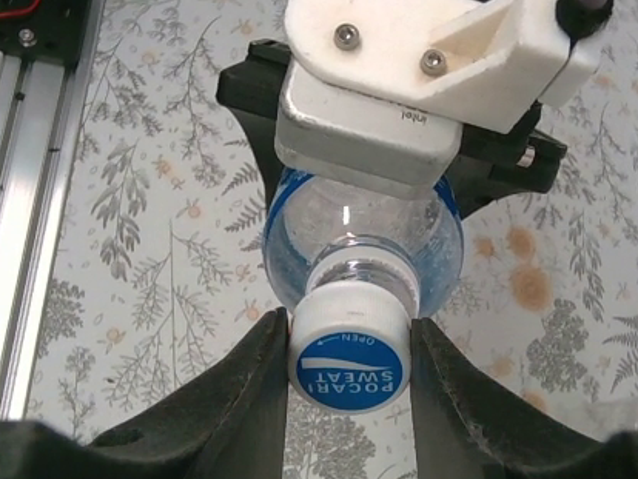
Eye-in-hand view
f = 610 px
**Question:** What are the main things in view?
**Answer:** Bottle with a cap, two grippers, white camera-like module, metal rail, patterned surface

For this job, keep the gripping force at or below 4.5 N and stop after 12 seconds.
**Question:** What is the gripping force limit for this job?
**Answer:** 4.5 N

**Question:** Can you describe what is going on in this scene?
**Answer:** A clear bottle with a white cap is between the dark fingers of a gripper at the bottom of the view, which are on either side of the cap. Another black gripper with a white mount is around the bottle from above. Below them is a pale surface, with a metal rail along the left side.

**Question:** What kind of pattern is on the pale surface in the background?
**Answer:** Leaves, ferns and small flowers

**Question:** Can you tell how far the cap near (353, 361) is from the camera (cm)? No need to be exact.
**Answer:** Approximately 14 cm.

